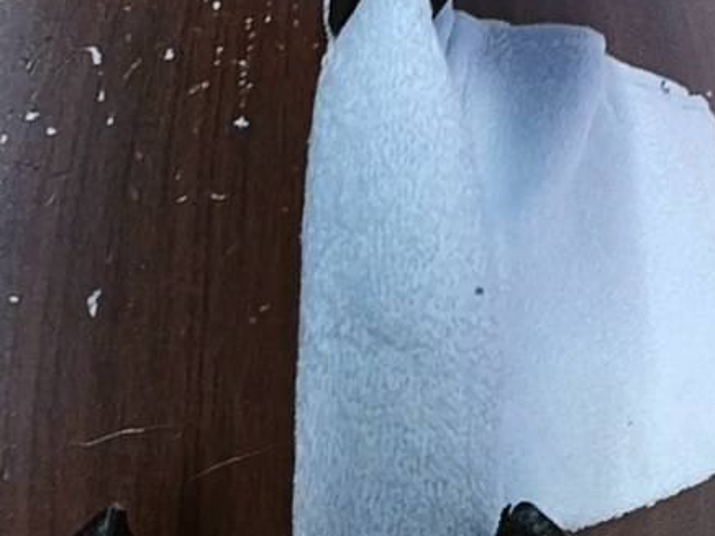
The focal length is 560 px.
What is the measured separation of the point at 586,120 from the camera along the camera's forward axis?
19.3cm

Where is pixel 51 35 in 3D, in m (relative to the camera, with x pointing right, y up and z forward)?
(-0.084, 0.065, 0.129)

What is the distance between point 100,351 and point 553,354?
0.14m

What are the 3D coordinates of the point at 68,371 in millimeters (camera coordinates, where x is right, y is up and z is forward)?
(-69, -25, 119)

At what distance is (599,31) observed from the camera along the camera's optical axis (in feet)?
0.74

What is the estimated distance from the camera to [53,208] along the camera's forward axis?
0.405ft

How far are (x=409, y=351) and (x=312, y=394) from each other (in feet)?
0.07

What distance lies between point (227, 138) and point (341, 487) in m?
0.10

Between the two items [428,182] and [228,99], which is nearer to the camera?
[428,182]

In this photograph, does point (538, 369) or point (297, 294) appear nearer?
point (297, 294)

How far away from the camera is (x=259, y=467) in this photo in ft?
0.44

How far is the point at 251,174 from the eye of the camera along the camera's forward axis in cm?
14.7

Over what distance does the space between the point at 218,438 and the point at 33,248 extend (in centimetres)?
6.6

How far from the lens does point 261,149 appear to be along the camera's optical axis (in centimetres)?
14.9

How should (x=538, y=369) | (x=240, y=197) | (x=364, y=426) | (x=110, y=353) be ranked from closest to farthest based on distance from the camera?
(x=364, y=426), (x=110, y=353), (x=240, y=197), (x=538, y=369)

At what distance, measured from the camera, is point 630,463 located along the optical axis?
0.611ft

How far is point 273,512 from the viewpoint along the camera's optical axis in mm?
134

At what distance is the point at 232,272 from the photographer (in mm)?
140

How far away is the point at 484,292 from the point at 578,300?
0.295ft

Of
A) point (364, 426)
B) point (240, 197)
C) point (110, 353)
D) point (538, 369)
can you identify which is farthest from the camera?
point (538, 369)

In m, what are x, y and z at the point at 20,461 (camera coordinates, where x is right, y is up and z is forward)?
(-0.079, -0.047, 0.110)

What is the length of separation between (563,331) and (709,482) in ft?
0.42

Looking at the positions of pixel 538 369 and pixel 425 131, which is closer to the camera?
pixel 425 131
